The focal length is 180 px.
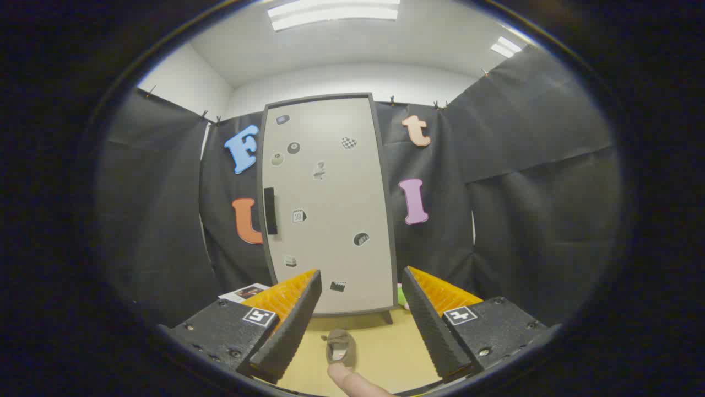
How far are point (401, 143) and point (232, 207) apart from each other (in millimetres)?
1155

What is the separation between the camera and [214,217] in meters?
0.900

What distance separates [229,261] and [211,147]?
96.4cm

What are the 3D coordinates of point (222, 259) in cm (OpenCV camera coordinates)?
(-92.5, 46.3, 88.1)

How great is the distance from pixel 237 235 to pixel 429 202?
4.002 feet

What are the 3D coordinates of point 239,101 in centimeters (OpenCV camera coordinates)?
(-113.2, -108.3, 113.1)

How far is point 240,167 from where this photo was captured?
3.087 ft

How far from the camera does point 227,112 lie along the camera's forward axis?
112.2 centimetres

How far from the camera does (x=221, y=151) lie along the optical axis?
0.947 meters

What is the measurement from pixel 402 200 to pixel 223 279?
1.401m

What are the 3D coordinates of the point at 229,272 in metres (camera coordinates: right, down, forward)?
(-0.884, 0.572, 0.882)

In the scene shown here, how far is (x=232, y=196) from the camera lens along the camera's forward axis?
0.930 metres

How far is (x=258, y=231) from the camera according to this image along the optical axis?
2.986 feet

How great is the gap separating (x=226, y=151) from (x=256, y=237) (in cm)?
73.3

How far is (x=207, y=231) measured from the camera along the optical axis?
873 mm

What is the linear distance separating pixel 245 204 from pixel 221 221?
9.89 inches

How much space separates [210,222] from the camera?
887mm

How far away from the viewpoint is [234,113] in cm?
111.7
